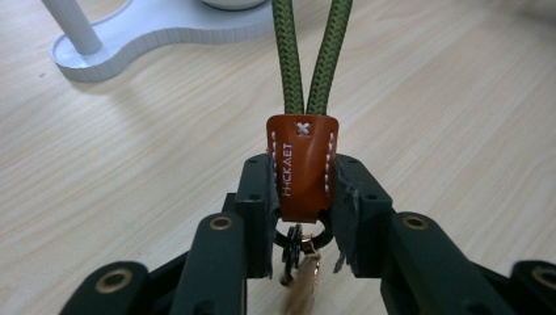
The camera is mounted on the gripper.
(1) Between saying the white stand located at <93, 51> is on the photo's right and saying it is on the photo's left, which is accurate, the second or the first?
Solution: the second
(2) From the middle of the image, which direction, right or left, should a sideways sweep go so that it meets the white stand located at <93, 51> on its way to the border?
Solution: left
